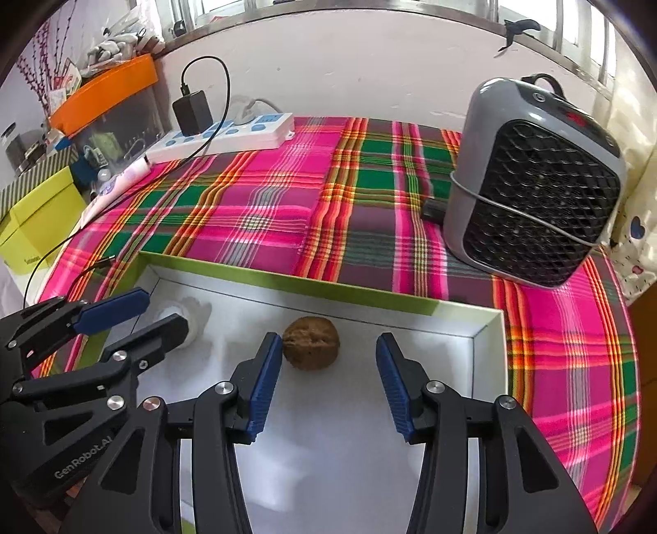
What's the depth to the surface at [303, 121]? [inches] That's 13.4 inches.
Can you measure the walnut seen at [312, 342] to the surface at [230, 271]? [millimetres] Estimated: 62 millimetres.
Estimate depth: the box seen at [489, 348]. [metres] The camera is 0.110 metres from the box seen at [489, 348].
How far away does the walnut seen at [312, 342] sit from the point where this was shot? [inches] 4.7 inches or so.
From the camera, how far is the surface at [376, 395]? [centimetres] Its depth is about 12.2 centimetres.
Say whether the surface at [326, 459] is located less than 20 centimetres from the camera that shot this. Yes
